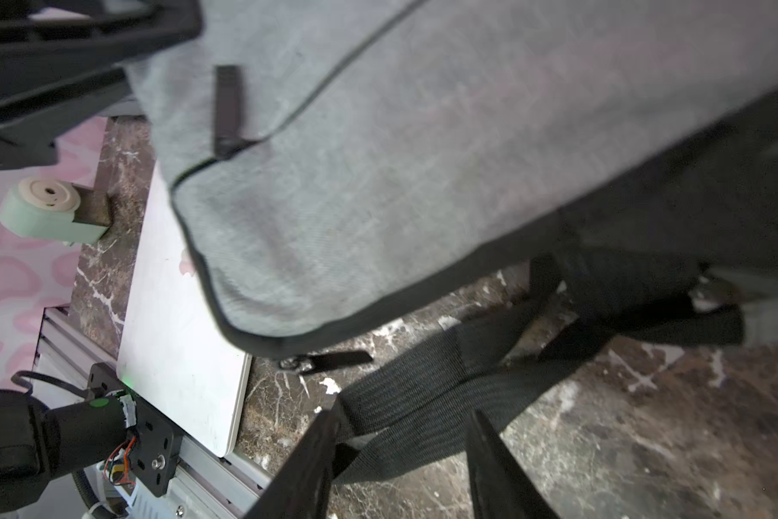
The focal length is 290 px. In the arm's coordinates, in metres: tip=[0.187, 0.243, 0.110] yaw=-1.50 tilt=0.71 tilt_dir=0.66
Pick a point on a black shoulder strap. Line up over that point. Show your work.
Black shoulder strap: at (433, 390)
Where the gripper would land: (466, 364)
Gap right in the picture ≈ -0.021 m
Gap up in the picture ≈ -0.019 m
Picture right, in the arm's axes = (cos(yaw), sin(yaw)) = (cos(-1.50), sin(-1.50)) = (0.071, -0.997)
Picture up, in the arm's axes = (-sin(yaw), cos(yaw)) = (0.997, 0.071)
Move = gap right × picture right + gap up × picture up = -0.021 × (0.071, -0.997) + (-0.019) × (0.997, 0.071) = (-0.020, 0.020) m
Goal = tip + move = (0.187, 0.243) + (-0.020, 0.020) = (0.167, 0.263) m
Distance to move = √((-0.020)² + 0.020²) = 0.028 m
Lined up before the move (within 0.02 m)? 0.028 ≥ 0.02, so no
